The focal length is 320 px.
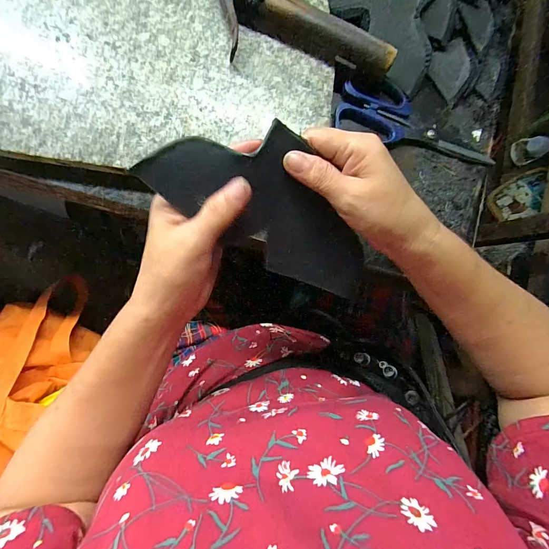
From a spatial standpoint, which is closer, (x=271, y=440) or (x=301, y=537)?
(x=301, y=537)

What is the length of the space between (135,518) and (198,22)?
1.339 feet

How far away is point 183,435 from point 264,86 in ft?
1.06

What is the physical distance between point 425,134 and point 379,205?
7.79 inches

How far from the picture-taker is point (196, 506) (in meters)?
0.19

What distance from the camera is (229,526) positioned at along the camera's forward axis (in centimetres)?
17.5

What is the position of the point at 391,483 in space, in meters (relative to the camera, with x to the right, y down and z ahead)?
(0.072, 0.128, 0.198)

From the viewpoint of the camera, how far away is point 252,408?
0.27 meters

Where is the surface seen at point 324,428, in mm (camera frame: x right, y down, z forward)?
(37, 113, 237)

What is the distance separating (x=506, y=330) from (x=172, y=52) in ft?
1.27

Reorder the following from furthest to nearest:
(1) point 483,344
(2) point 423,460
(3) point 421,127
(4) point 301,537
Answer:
1. (3) point 421,127
2. (1) point 483,344
3. (2) point 423,460
4. (4) point 301,537

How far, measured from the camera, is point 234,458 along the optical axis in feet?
0.71

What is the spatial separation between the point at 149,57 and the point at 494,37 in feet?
1.26

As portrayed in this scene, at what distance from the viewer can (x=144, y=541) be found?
6.73 inches

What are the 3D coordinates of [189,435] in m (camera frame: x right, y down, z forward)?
(-0.062, 0.118, 0.236)

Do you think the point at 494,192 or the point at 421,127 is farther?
the point at 494,192

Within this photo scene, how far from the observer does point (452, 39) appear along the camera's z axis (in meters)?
0.36

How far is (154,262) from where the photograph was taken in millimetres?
223

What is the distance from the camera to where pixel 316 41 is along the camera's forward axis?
323 millimetres

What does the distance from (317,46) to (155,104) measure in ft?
0.57

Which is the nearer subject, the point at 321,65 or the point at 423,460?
the point at 423,460

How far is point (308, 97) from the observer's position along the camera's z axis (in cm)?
32.9

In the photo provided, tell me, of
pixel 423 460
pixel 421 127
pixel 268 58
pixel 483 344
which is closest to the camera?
pixel 423 460
